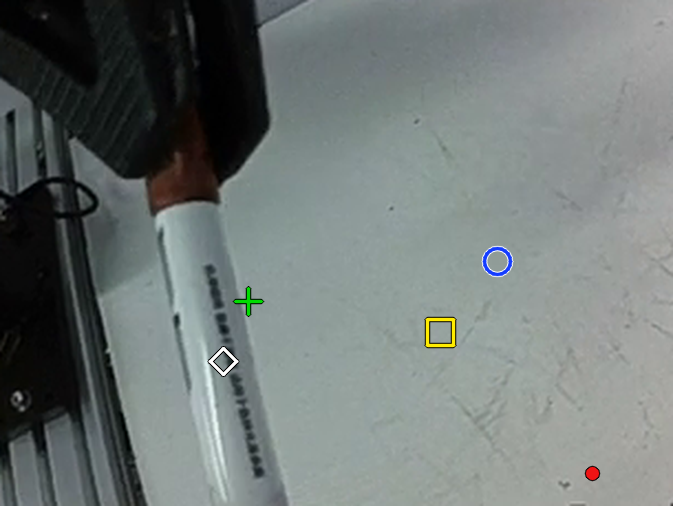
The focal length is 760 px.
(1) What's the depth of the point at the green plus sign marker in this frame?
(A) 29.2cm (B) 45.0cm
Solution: B
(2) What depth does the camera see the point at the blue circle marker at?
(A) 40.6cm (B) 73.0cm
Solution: A
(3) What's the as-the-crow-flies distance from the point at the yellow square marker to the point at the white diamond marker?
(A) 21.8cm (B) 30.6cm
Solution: B
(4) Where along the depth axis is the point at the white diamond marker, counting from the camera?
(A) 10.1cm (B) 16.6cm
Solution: A
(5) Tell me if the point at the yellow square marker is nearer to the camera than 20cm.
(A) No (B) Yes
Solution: A
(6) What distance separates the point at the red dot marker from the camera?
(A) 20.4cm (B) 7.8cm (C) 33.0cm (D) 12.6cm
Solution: C
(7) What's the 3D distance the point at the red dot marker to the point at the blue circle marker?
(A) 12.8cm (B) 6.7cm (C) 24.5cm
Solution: A
